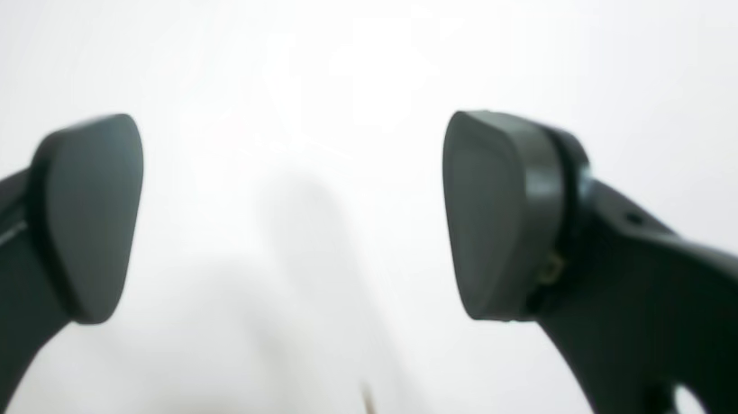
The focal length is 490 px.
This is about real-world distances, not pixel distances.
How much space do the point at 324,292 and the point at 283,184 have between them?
53 millimetres

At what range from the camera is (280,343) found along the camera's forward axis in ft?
0.608

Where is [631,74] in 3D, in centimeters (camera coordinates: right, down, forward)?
(10.5, -5.5, 21.0)

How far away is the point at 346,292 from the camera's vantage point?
7.50 inches

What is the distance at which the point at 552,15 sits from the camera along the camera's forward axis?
0.753ft

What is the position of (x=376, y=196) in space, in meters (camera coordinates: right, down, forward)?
(0.002, -0.005, 0.205)

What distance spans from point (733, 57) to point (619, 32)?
0.135 feet

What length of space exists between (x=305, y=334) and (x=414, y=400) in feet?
0.147

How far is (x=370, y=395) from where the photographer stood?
0.175 meters

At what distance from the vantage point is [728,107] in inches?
7.78

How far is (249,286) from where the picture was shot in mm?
196

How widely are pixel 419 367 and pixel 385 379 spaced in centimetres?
1.3

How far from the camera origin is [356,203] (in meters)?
0.205

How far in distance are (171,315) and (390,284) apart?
90 mm

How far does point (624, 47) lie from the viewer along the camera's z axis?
0.216m

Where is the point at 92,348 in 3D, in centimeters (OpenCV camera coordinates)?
(-11.4, 5.9, 19.3)

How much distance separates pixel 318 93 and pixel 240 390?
135 millimetres

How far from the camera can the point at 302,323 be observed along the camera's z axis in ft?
0.616
